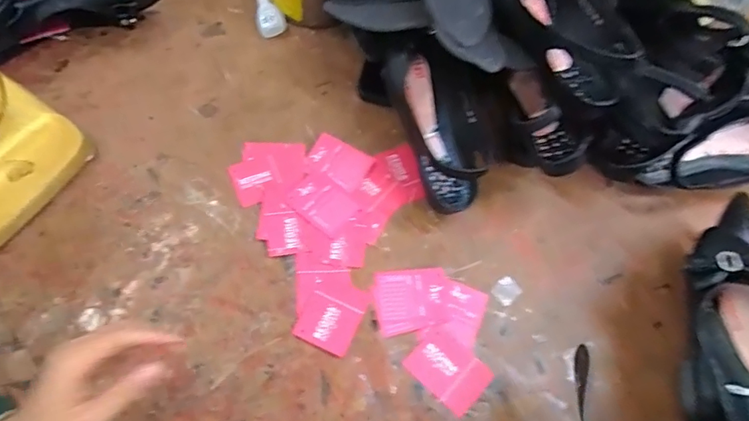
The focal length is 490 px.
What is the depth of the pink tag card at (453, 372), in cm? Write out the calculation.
Edge pixels: (418, 337), (483, 392)
Physical size ≈ 8.4 cm
Size in pixels = √((483 - 418)² + (392 - 337)²) = 85 px
Depth = focal length × physical size / size in pixels = 490 × 8.4 / 85 = 48.4 cm
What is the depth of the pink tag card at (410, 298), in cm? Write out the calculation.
Edge pixels: (372, 285), (447, 285)
Physical size ≈ 7.9 cm
Size in pixels = 447 - 372 = 75 px
Depth = focal length × physical size / size in pixels = 490 × 7.9 / 75 = 51.6 cm
